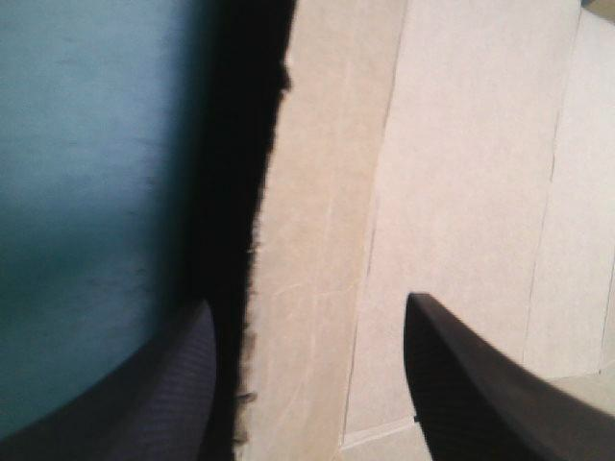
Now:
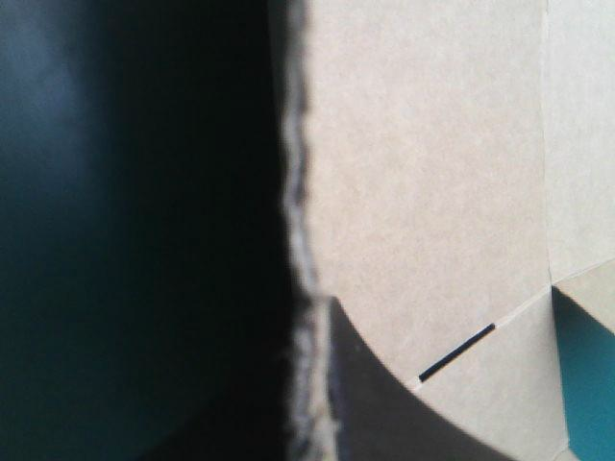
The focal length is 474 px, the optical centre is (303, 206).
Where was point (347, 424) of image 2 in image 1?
on the gripper
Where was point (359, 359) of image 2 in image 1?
on the gripper
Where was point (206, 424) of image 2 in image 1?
on the gripper
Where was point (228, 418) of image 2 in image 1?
on the gripper
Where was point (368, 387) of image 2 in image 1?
on the gripper
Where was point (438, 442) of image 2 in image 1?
on the gripper
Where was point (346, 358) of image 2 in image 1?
on the gripper
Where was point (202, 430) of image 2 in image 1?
on the gripper
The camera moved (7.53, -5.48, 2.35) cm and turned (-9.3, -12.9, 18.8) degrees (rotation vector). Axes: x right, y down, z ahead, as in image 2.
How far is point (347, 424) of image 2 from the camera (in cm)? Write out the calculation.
Same point in image 1: it moves with the camera, so can't triangulate
Depth by eye: about 6.7 cm
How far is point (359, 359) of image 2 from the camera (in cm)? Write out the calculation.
Same point in image 1: it moves with the camera, so can't triangulate
Depth by eye: about 8.6 cm
